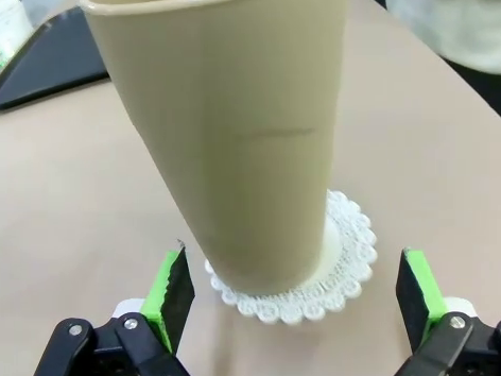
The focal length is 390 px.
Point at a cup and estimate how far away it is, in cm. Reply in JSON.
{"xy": [218, 31], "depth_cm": 8.3}
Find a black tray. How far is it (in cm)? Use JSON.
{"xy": [59, 60], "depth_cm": 45.8}
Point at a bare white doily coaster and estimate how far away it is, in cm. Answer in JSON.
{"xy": [347, 256], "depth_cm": 20.7}
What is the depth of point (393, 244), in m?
0.211
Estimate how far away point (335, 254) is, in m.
0.209
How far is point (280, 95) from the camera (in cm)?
10.1
